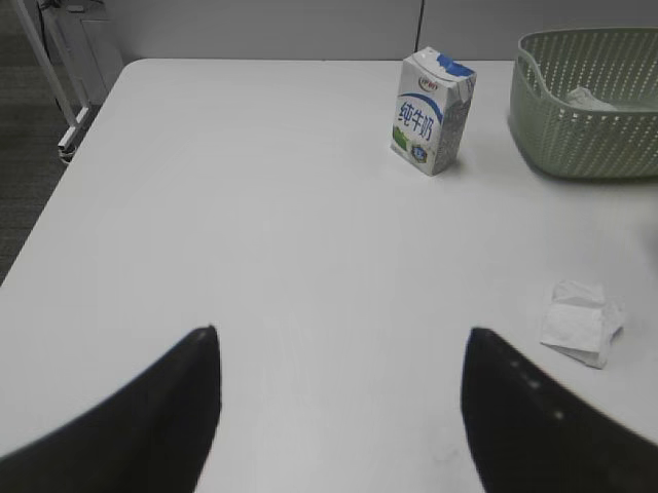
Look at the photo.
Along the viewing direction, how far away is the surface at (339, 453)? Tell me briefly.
Seen from the camera, the surface at (339, 453) lies at a depth of 13.2 inches.

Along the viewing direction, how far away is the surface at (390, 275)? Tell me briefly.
Seen from the camera, the surface at (390, 275) lies at a depth of 17.1 inches.

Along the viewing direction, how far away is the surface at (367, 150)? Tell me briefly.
Seen from the camera, the surface at (367, 150) lies at a depth of 21.6 inches.

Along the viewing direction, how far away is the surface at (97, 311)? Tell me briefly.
Seen from the camera, the surface at (97, 311) lies at a depth of 16.2 inches.

